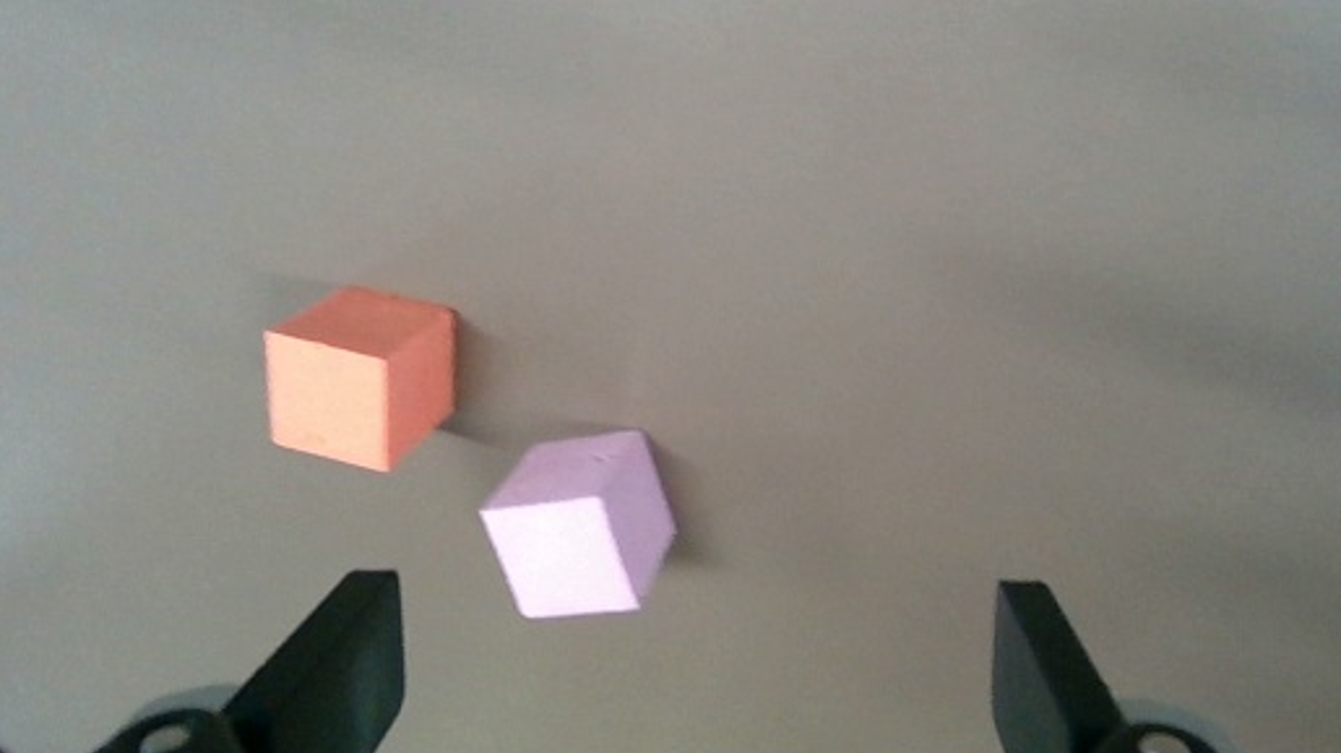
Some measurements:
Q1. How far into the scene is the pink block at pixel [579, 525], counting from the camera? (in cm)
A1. 45.0 cm

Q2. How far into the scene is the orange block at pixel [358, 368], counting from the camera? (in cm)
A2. 45.0 cm

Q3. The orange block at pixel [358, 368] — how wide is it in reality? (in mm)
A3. 85 mm

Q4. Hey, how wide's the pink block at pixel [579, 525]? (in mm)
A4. 90 mm

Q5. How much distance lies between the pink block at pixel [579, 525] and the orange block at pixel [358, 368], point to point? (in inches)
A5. 4.8 in

